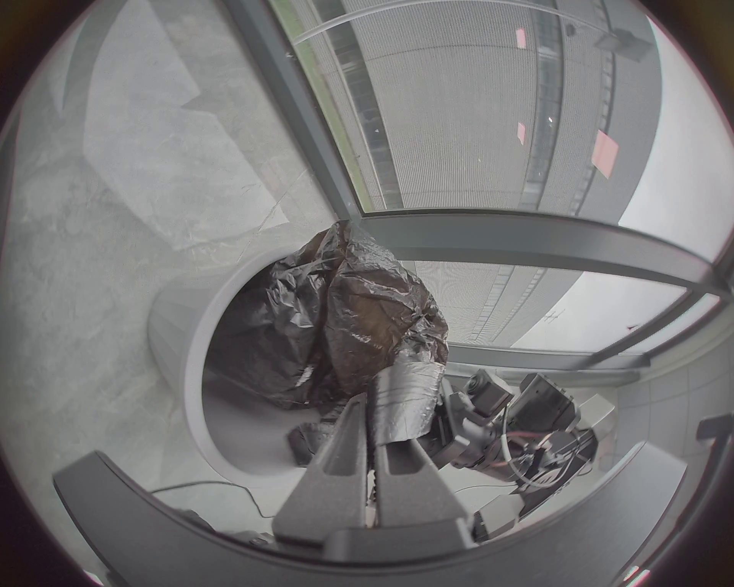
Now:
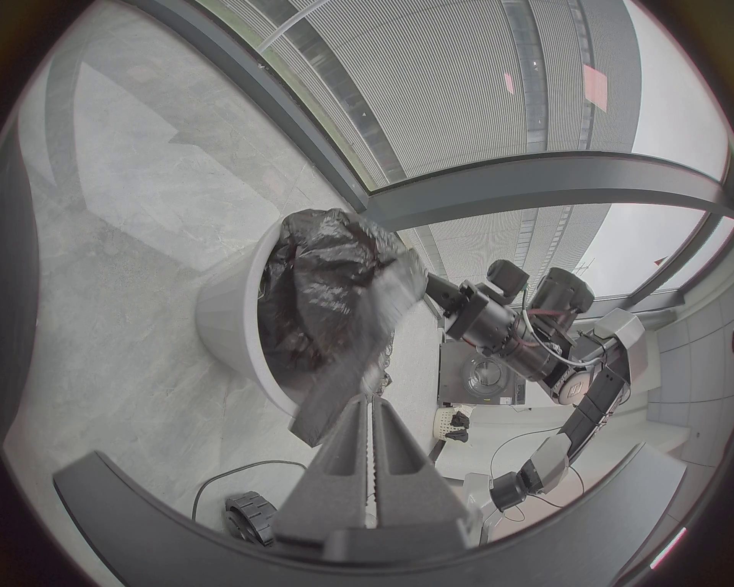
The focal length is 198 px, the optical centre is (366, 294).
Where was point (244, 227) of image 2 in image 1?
[221, 229]
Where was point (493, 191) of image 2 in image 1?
[488, 241]
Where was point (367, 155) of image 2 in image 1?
[370, 176]
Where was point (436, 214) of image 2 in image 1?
[426, 252]
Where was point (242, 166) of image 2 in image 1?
[235, 158]
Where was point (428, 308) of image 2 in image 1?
hidden
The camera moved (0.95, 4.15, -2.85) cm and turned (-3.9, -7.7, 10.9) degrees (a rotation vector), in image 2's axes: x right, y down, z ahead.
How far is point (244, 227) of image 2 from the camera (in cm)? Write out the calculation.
In image 1: (221, 229)
Lens distortion: too large to triangulate
Estimated depth ~ 32.5 cm
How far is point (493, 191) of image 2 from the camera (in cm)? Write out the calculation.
In image 1: (488, 241)
Lens distortion: too large to triangulate
Estimated depth ~ 44.8 cm
